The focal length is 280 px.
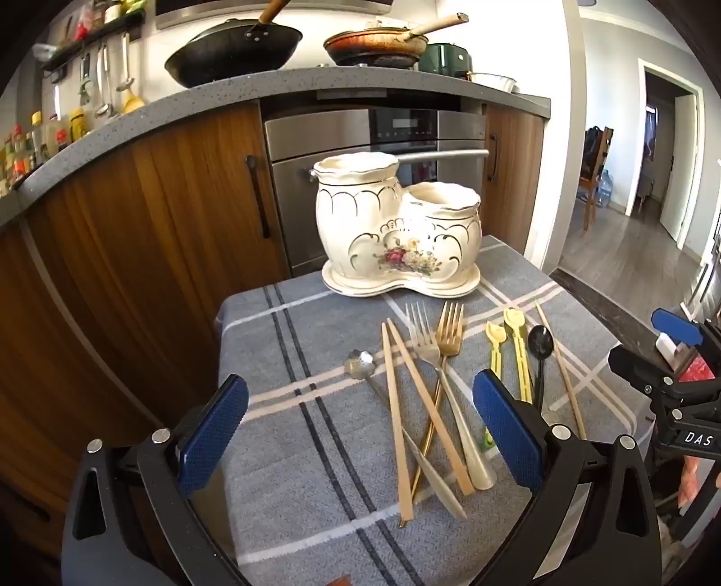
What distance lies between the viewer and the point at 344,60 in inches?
23.33

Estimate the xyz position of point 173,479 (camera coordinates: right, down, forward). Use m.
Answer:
(-0.047, 0.045, 0.046)

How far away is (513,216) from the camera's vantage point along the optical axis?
0.90m

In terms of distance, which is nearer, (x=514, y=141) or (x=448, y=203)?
(x=448, y=203)

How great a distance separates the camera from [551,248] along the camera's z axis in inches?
40.57

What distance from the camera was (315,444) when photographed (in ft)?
0.62

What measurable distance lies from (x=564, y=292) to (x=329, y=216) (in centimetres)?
32.0

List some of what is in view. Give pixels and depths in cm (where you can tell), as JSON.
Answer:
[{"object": "silver fork", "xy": [425, 342], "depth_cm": 26.4}, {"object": "grey checked cloth", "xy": [289, 406], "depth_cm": 21.8}, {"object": "small silver spoon", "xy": [359, 362], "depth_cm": 24.9}, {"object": "cream double-pot ceramic holder", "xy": [397, 226], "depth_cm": 25.7}, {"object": "black wok", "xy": [234, 49]}]

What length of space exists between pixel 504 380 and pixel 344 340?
15.9cm

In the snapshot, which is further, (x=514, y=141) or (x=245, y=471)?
(x=514, y=141)

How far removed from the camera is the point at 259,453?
18.2 cm

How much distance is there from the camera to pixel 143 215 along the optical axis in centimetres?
32.9

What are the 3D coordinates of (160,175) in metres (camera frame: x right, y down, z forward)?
(-0.309, -0.189, 0.315)

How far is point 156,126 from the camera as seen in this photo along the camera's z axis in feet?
0.83

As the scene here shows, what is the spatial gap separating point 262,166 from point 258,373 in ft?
1.11

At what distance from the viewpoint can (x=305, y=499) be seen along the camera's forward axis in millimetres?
154

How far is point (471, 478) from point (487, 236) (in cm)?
38.5

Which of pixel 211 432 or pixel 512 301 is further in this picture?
pixel 512 301
